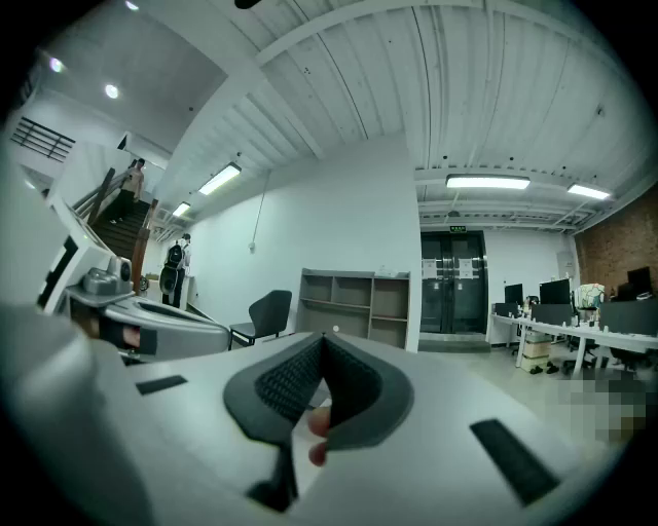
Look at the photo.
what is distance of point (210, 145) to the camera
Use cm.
about 161.6 cm
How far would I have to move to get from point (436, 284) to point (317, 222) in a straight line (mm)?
about 3170 mm
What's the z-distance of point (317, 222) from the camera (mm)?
about 1573 mm
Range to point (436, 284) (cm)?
about 313.5 cm
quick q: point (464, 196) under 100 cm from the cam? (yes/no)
no
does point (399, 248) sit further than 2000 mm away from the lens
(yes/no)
no
